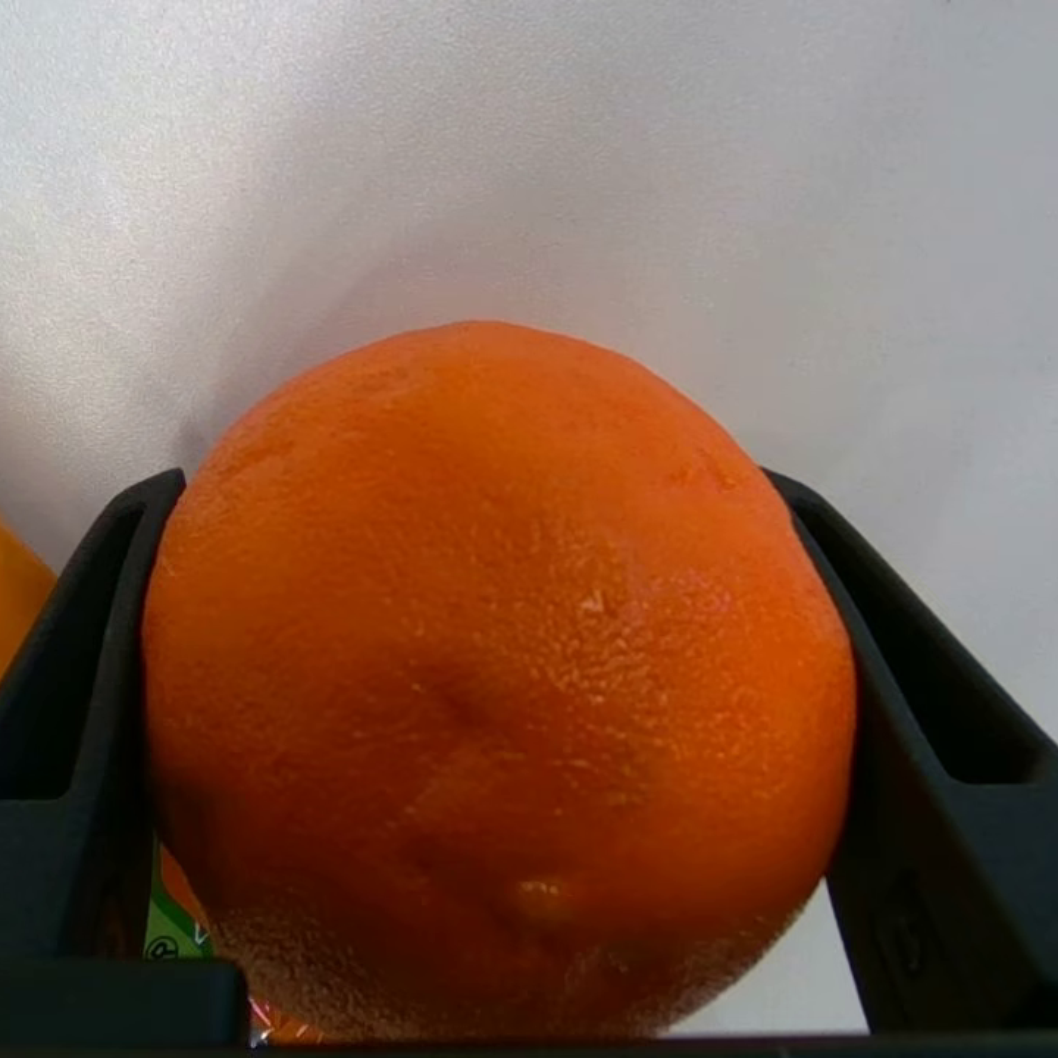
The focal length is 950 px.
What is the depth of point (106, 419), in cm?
13.0
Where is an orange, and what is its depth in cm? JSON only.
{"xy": [497, 676], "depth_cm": 7.3}
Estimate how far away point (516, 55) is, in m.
0.115
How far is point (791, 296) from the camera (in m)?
0.129
